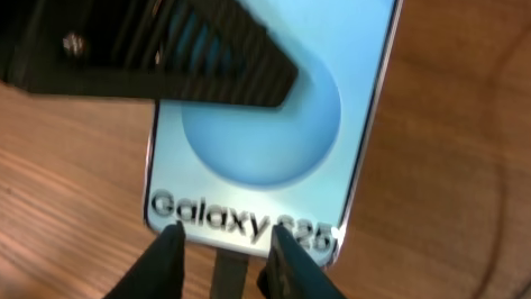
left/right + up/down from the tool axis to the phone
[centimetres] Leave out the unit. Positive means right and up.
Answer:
[1, 0]
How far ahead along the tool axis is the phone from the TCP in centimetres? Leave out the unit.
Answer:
3
